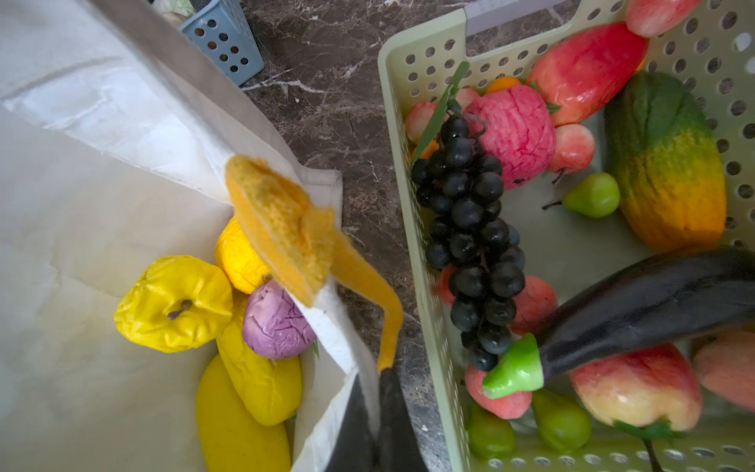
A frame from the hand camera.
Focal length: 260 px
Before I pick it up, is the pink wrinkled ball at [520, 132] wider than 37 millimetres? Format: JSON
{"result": true}
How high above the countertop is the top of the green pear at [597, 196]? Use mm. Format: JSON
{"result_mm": 33}
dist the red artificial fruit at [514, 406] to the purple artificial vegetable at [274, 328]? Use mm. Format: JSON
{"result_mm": 159}
